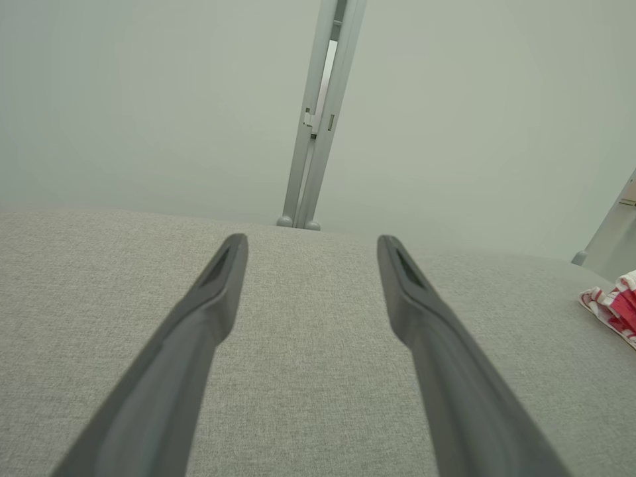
Question: Please tell me the depth of the spot at pixel column 483, row 86 as seen from the camera.
Answer: The spot at pixel column 483, row 86 has a depth from the camera of 740 millimeters.

Question: Who is nearer to the camera, the spot at pixel column 405, row 79 or the spot at pixel column 237, row 250?
Answer: Of the spot at pixel column 405, row 79 and the spot at pixel column 237, row 250, the lower depth value goes to the spot at pixel column 237, row 250.

Question: Out of the spot at pixel column 338, row 20 and the spot at pixel column 464, row 446, which is closer in?
Answer: Between the spot at pixel column 338, row 20 and the spot at pixel column 464, row 446, the one that comes first in depth is the spot at pixel column 464, row 446.

